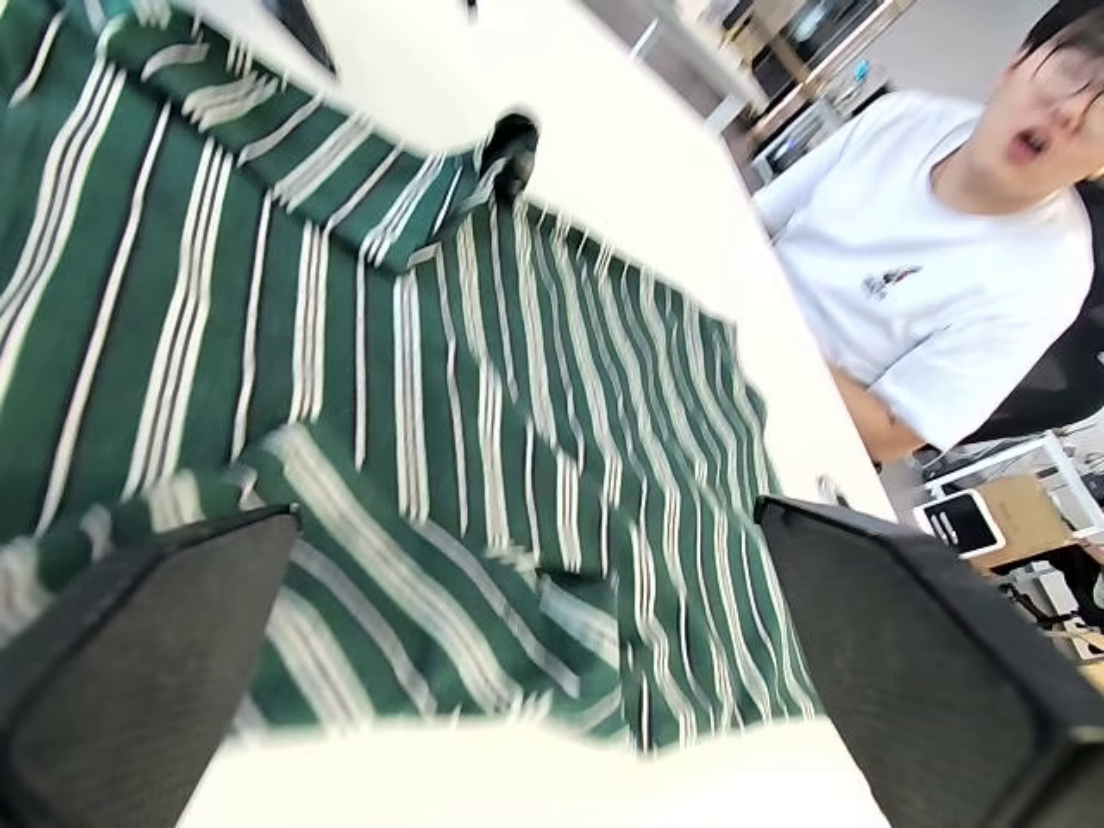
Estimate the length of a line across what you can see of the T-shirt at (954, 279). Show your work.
Actual size ≈ 43.9 cm
Edges: (811, 152), (1039, 355)
Size in pixels = sqrt((1039 - 811)^2 + (355 - 152)^2) = 305 px
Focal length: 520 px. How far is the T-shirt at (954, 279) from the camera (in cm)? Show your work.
Depth = focal length * actual size / size in pixels = 520 * 43.9 / 305 = 74.8 cm
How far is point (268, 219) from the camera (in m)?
0.190
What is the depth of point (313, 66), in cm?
25.7
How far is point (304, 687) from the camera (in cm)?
12.9
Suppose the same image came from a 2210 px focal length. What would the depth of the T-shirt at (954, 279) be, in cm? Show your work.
Depth = focal length * actual size / size in pixels = 2210 * 43.9 / 305 = 318.1 cm
